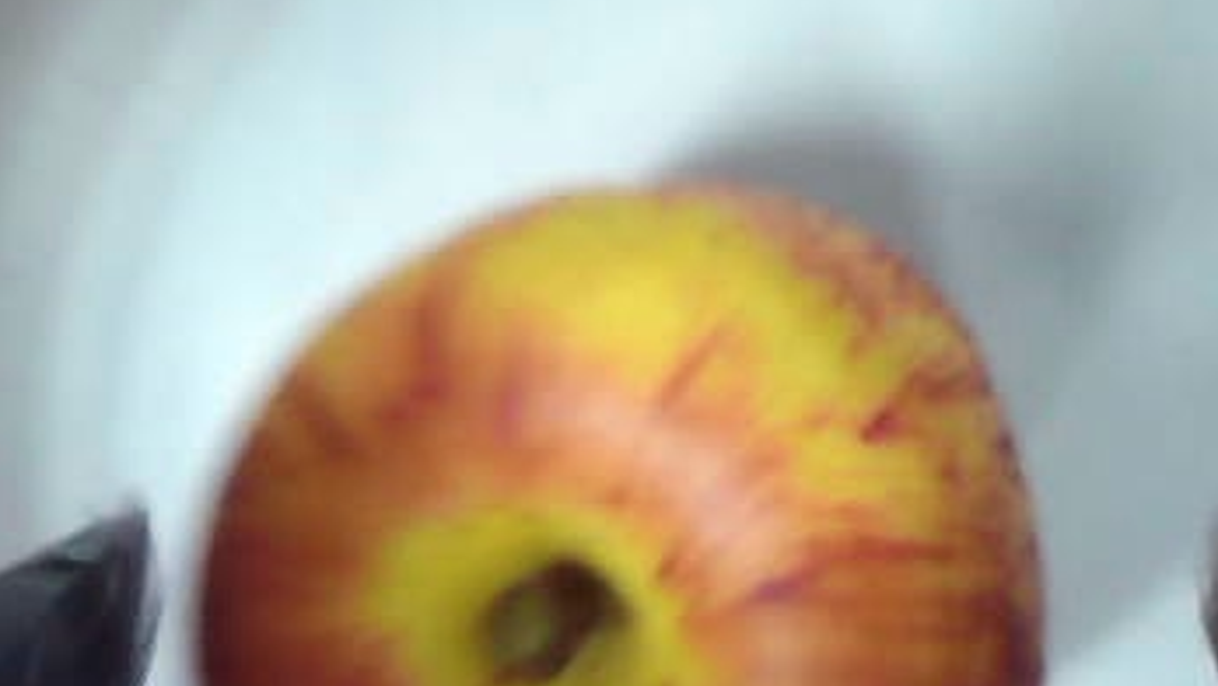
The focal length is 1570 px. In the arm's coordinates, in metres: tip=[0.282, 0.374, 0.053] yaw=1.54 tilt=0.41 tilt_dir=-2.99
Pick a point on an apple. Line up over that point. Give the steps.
Apple: pixel (628, 586)
Where the gripper would land: (688, 552)
Gap right in the picture ≈ -0.003 m
Gap up in the picture ≈ 0.001 m
Picture right, in the arm's axes = (cos(yaw), sin(yaw)) = (cos(1.54), sin(1.54)) = (0.031, 1.000)
Picture up, in the arm's axes = (-sin(yaw), cos(yaw)) = (-1.000, 0.031)
Move = gap right × picture right + gap up × picture up = -0.003 × (0.031, 1.000) + 0.001 × (-1.000, 0.031) = (-0.001, -0.003) m
Goal = tip + move = (0.282, 0.374) + (-0.001, -0.003) = (0.281, 0.371) m
Length of the move = √((-0.001)² + (-0.003)²) = 0.003 m
Already lined up (within 0.02 m)? 0.003 < 0.02, so yes
